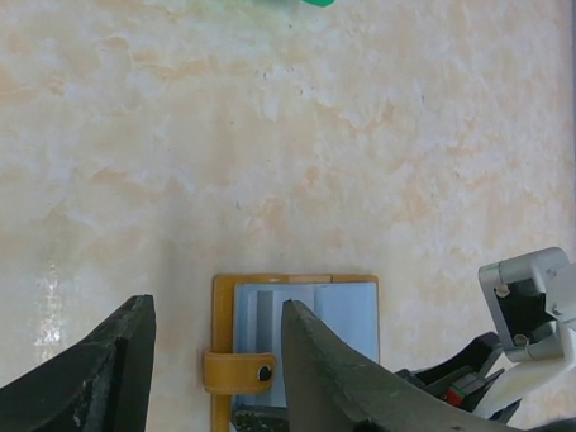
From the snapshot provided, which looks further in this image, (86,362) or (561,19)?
(561,19)

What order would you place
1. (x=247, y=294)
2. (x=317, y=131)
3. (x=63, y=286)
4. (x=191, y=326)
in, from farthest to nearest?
(x=317, y=131)
(x=247, y=294)
(x=191, y=326)
(x=63, y=286)

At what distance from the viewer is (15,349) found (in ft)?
0.738

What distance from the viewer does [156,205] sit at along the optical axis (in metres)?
0.286

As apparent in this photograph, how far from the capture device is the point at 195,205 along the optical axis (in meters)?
0.305

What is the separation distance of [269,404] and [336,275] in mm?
112

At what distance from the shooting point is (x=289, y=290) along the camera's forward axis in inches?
13.50

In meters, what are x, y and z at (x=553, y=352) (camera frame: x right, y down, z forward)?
(0.099, 0.052, 0.217)

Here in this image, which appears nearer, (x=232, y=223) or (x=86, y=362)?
(x=86, y=362)

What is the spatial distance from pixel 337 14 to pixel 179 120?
0.579 ft

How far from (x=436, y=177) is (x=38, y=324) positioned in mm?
372

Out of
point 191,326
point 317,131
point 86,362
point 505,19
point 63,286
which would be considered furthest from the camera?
point 505,19

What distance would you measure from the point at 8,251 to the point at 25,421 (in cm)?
18.6

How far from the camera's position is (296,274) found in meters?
0.362

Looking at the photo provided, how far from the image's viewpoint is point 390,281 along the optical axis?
0.440 m

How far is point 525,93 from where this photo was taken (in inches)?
26.17

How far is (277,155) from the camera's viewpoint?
1.176ft

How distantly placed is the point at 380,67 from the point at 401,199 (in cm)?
10.6

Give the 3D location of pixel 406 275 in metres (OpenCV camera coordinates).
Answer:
(0.095, 0.049, 0.459)

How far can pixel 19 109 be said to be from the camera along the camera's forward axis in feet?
0.773

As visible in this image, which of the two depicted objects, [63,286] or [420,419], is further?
[63,286]

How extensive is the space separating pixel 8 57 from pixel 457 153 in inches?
16.26

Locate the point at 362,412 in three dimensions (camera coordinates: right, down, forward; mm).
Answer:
(10, 26, 74)
